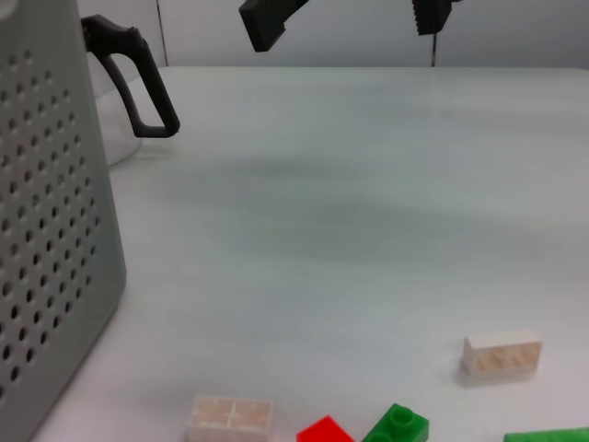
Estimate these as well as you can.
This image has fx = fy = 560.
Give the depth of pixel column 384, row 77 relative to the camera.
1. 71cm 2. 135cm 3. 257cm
1
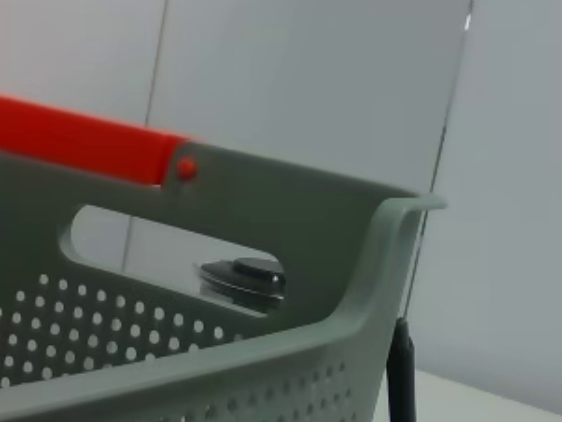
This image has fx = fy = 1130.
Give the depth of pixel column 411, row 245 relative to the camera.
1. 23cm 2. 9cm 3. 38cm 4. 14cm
3
